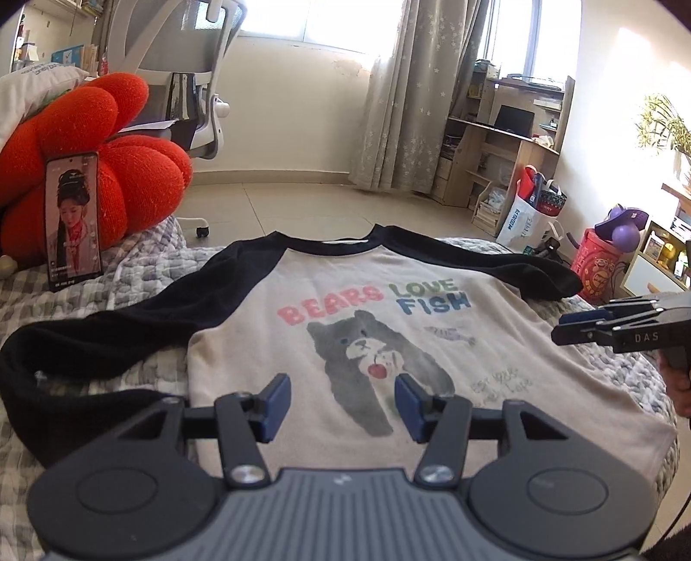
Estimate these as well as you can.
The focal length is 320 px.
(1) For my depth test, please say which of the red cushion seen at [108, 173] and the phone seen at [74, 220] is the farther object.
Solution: It's the red cushion.
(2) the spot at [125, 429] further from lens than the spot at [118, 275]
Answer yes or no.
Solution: No.
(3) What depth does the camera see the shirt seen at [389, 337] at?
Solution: 0.28 metres, roughly.
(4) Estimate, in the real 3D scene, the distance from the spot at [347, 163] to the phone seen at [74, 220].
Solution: It's about 2.28 metres.
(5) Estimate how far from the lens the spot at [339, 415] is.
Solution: That's 0.20 metres.
